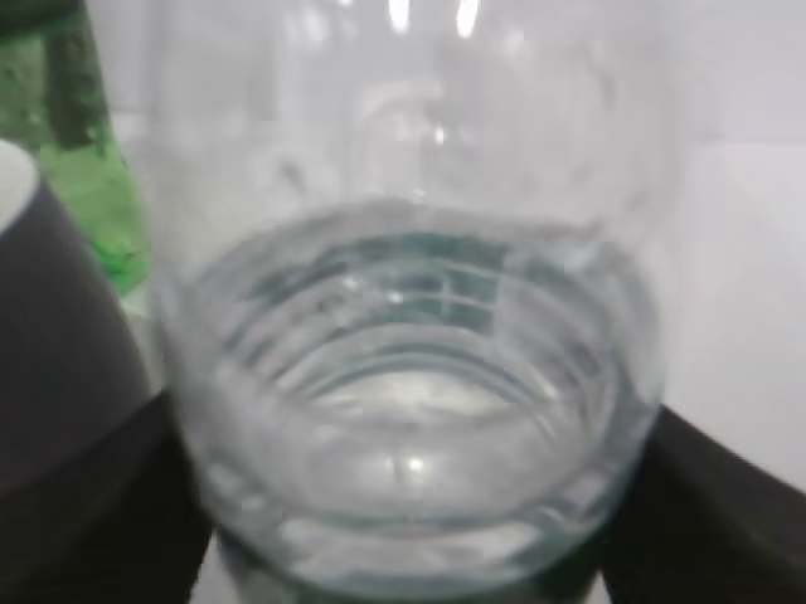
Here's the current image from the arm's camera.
To reach the green soda bottle at (54,113), the hand has to go left.
In this camera frame, the fingers aim at the green soda bottle at (54,113) once they move up.
